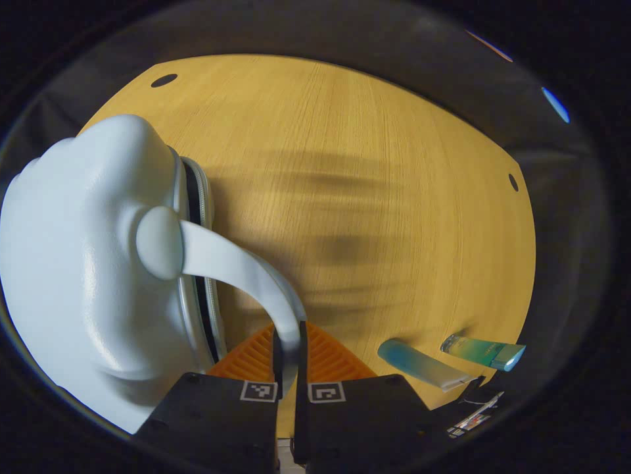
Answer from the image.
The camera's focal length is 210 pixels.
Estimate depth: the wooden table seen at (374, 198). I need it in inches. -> The camera sees the wooden table seen at (374, 198) at a depth of 10 in.
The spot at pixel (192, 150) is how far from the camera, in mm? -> Along the camera's viewing axis, the spot at pixel (192, 150) is 216 mm out.
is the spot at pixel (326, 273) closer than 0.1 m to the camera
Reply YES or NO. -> NO
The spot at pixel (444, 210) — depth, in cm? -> In this image, the depth of the spot at pixel (444, 210) is roughly 28 cm.
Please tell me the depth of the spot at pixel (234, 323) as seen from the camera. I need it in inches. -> The spot at pixel (234, 323) appears at a camera distance of 7 in.
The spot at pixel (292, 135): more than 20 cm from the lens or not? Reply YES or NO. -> YES
